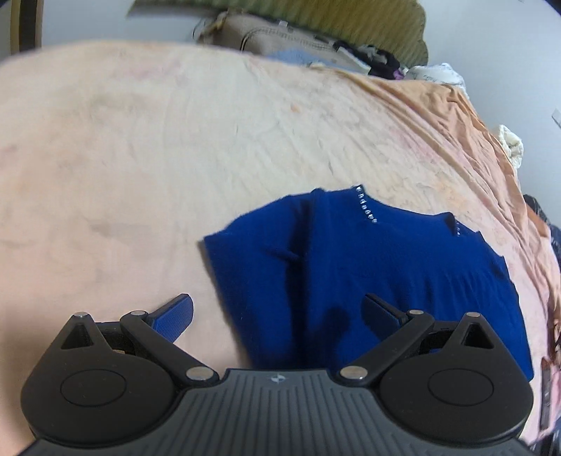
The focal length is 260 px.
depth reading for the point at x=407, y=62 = 150.3 centimeters.
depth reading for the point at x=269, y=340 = 14.0 centimeters.
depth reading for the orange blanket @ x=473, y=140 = 58.9 centimeters.
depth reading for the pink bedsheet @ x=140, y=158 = 18.9 centimeters.
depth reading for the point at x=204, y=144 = 22.5 centimeters.
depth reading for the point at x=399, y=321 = 9.3 centimeters.
